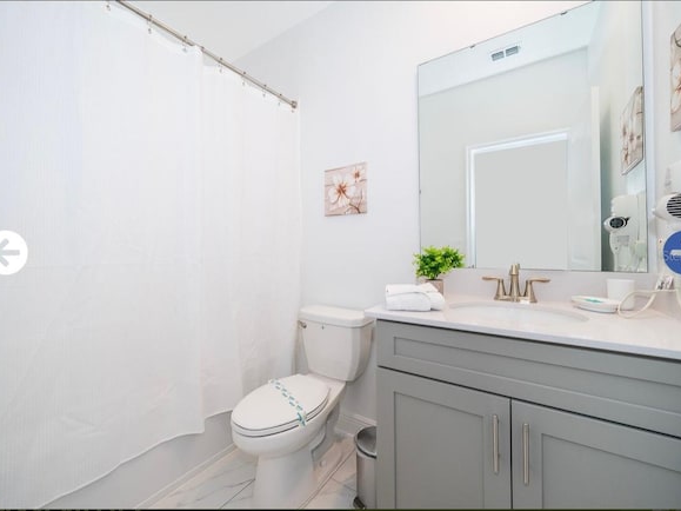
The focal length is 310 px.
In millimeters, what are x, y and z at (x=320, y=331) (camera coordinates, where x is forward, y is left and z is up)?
(1574, 102, -391)

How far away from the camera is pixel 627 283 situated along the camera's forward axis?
1.01 metres

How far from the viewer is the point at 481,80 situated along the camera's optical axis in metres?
1.36

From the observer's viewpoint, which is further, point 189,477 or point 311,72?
point 311,72

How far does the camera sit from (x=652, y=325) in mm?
852

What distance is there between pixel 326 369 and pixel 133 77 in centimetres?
148

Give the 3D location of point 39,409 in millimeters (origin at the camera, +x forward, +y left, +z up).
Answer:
(946, 916, -468)

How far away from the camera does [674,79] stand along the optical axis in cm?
93

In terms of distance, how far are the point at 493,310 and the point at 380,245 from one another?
63 cm

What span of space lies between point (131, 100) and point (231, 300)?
893 millimetres

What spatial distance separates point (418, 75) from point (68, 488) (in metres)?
2.12

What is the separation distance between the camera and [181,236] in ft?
4.27

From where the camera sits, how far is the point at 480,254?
1.38m

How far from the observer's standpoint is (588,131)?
117 centimetres

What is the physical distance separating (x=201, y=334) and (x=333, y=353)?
0.62 metres

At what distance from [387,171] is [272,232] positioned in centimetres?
71

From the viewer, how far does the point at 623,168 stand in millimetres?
1111

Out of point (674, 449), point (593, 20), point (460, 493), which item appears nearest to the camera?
point (674, 449)

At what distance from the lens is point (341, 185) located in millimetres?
1740

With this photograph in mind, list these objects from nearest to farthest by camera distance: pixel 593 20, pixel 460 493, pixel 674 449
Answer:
pixel 674 449, pixel 460 493, pixel 593 20

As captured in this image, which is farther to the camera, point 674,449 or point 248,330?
point 248,330

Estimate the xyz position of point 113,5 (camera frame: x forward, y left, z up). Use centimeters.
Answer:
(112, 82, 90)

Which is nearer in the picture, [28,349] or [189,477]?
[28,349]
